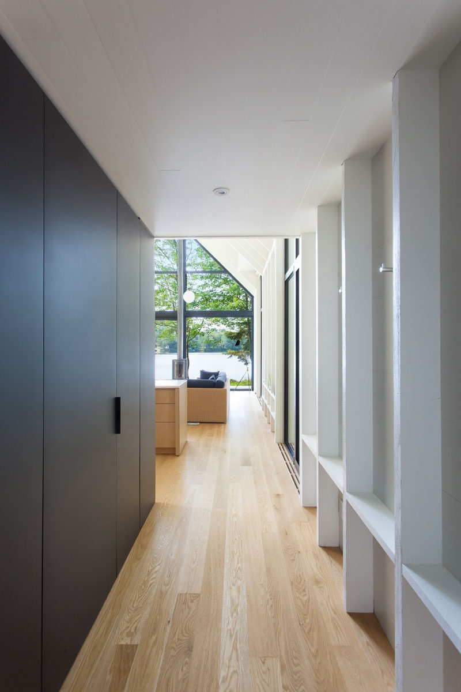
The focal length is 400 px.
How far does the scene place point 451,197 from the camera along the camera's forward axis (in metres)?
1.21

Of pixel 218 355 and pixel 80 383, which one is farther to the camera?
pixel 218 355

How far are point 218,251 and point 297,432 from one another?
7.38 metres

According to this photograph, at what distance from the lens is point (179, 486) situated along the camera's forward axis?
3666mm

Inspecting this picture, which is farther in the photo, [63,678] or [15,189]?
[63,678]

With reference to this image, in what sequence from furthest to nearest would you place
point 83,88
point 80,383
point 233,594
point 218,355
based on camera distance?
point 218,355 > point 233,594 > point 80,383 > point 83,88

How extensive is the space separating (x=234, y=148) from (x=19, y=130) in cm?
95

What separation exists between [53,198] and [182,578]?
203 centimetres

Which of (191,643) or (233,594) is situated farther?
(233,594)

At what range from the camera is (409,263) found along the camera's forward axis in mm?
1282

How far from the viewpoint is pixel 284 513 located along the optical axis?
306 centimetres

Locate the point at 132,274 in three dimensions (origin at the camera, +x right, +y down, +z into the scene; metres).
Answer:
(-0.65, -0.47, 2.60)

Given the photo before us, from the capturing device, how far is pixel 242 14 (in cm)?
109

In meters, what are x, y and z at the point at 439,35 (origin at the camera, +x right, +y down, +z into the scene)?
(0.61, -0.90, 1.15)

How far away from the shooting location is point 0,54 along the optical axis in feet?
3.67

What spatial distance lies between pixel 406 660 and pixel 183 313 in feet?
31.6

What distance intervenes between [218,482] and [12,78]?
336cm

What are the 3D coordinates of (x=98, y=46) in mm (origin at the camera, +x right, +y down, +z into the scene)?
(-403, -912, 1208)

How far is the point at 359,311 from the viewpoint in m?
1.95

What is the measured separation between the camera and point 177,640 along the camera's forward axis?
5.73ft

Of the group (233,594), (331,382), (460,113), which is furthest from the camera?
(331,382)

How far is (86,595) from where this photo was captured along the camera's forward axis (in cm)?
176

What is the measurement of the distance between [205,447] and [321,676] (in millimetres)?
3591
